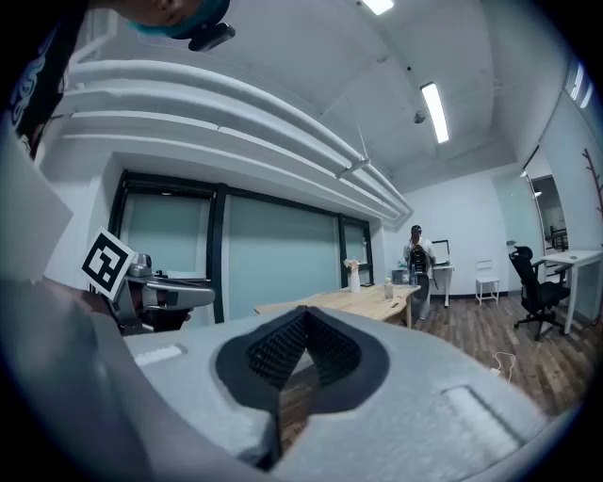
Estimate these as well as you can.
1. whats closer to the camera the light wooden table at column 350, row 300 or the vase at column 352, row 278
The light wooden table
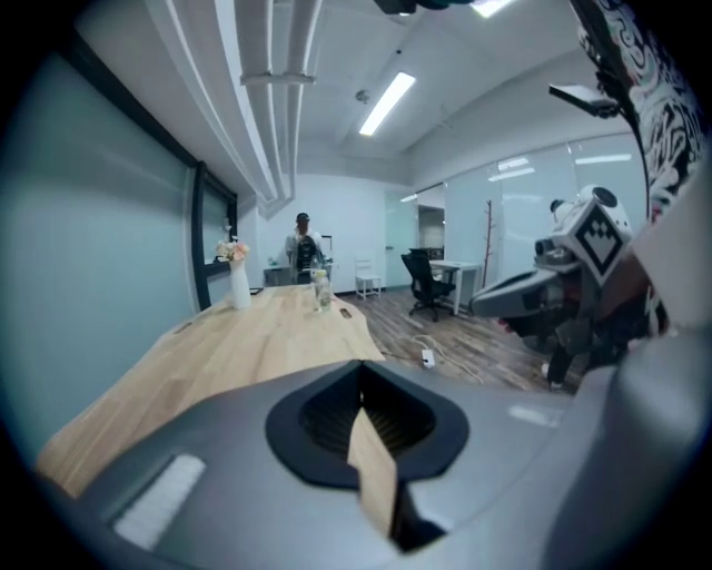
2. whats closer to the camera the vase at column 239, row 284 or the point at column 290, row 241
The vase at column 239, row 284
